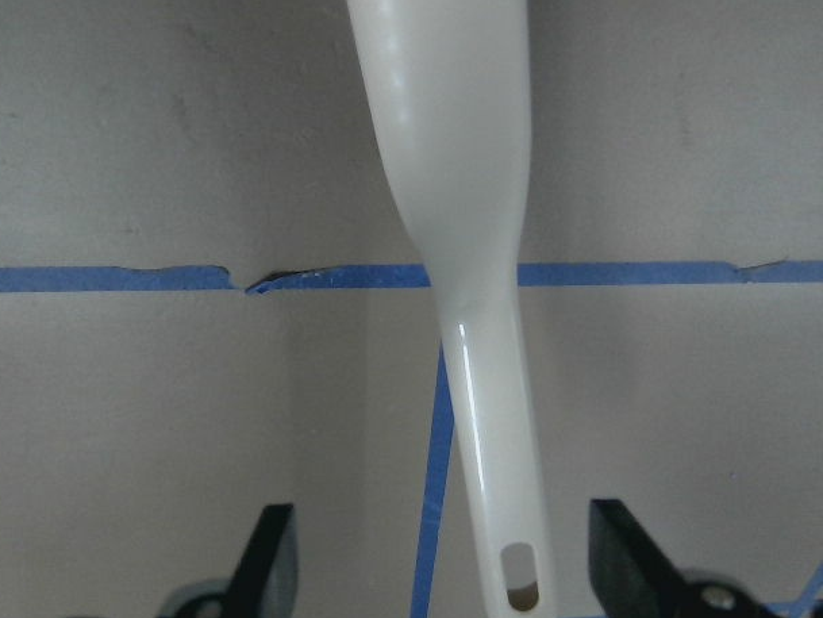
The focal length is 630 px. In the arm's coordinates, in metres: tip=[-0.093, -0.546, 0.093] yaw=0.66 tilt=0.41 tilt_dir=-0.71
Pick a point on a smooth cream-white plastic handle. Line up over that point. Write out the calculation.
Smooth cream-white plastic handle: at (442, 39)
Spot straight below the gripper: (401, 332)
Offset right in the picture ≈ 0.006 m
Offset up in the picture ≈ 0.112 m
Picture right, in the arm's axes = (cos(yaw), sin(yaw)) = (cos(0.66), sin(0.66)) = (0.790, 0.613)
Picture up, in the arm's axes = (-sin(yaw), cos(yaw)) = (-0.613, 0.790)
Move = offset right × picture right + offset up × picture up = 0.006 × (0.790, 0.613) + 0.112 × (-0.613, 0.790) = (-0.064, 0.092) m
New position = tip + move = (-0.093, -0.546) + (-0.064, 0.092) = (-0.157, -0.454) m
Length of the move = √((-0.064)² + 0.092²) = 0.112 m
Lined up to begin with (within 0.02 m)? 0.112 ≥ 0.02, so no
